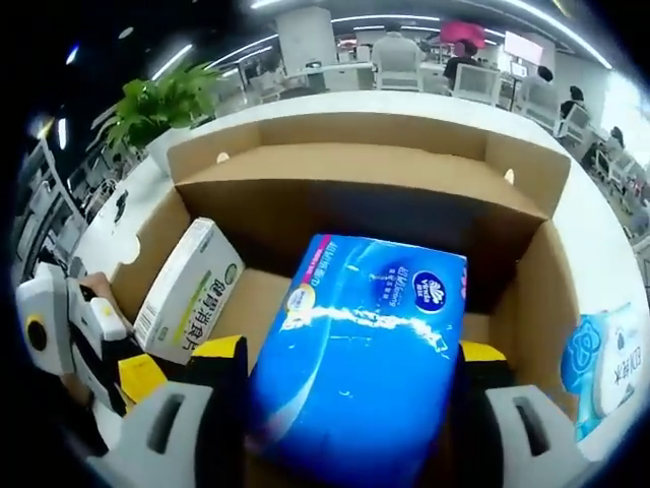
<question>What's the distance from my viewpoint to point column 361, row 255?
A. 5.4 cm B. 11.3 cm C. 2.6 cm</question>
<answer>B. 11.3 cm</answer>
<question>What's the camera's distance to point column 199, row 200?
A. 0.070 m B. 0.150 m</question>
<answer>B. 0.150 m</answer>
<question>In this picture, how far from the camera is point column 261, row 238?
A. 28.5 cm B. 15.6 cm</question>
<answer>B. 15.6 cm</answer>
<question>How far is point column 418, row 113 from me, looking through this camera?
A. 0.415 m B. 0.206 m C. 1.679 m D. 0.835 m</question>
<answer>A. 0.415 m</answer>
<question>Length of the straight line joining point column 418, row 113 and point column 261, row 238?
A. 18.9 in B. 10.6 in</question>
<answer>A. 18.9 in</answer>
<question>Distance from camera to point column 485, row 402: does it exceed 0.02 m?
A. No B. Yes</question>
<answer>B. Yes</answer>
